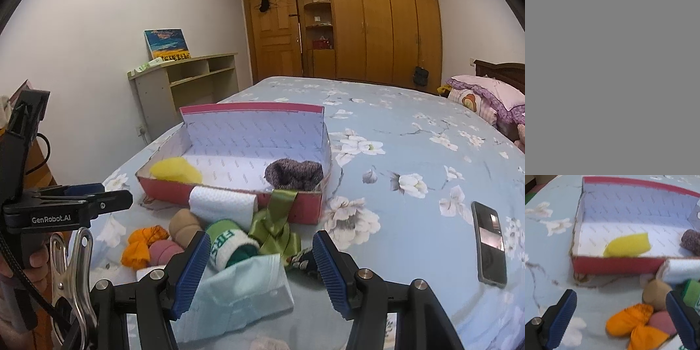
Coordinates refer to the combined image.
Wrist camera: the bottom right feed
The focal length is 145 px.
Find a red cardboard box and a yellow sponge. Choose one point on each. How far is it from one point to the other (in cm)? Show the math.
Red cardboard box: pixel (617, 265), depth ≈ 20.0 cm
Yellow sponge: pixel (628, 246), depth ≈ 18.2 cm
Difference in the image plane ≈ 3.0 cm
Depth difference = 20.0 − 18.2 = 1.8 cm
Straight-line distance = √(difference in the image plane² + depth difference²) = √(3.0² + 1.8²) = 3.5 cm
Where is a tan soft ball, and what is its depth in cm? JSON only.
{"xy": [656, 292], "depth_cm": 18.1}
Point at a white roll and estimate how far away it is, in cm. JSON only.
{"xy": [685, 270], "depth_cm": 19.2}
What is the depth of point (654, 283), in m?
0.193
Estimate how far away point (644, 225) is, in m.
0.310
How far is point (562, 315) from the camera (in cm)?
8.2
